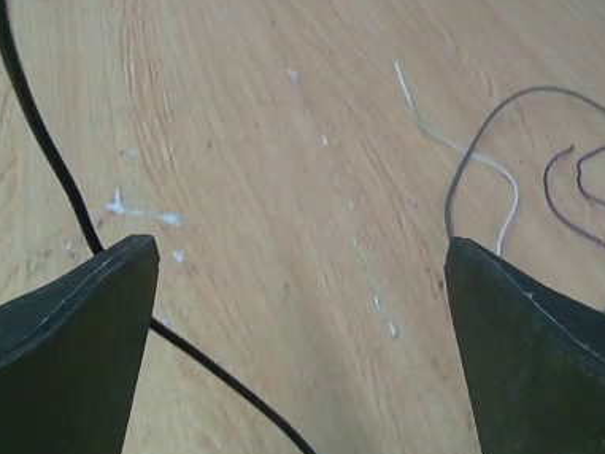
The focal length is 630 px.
Operator: Quick one: depth of the spot at pixel <196, 76>? Give it in cm. Roughly is fine.
Robot: 41 centimeters
Operator: Is the spot at pixel <177, 411> out past 10 centimeters from the camera? (yes/no)
Robot: yes
Operator: Which has the larger distance to the camera, the spot at pixel <535, 11> or the spot at pixel <462, 427>?
Robot: the spot at pixel <535, 11>
